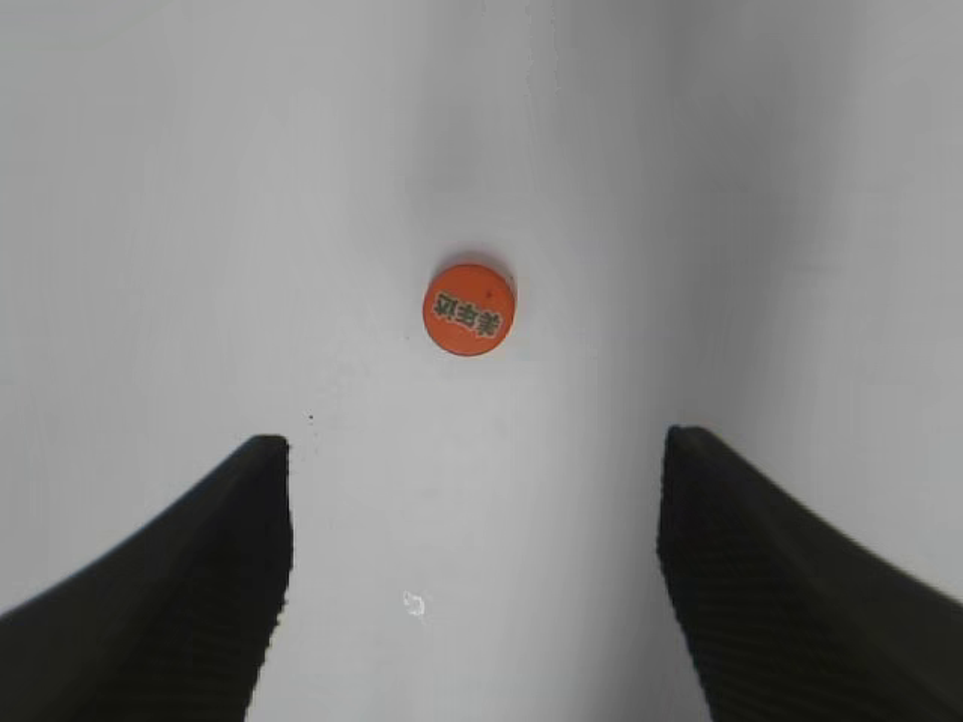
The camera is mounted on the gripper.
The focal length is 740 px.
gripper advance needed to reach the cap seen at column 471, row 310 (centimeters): 10.9
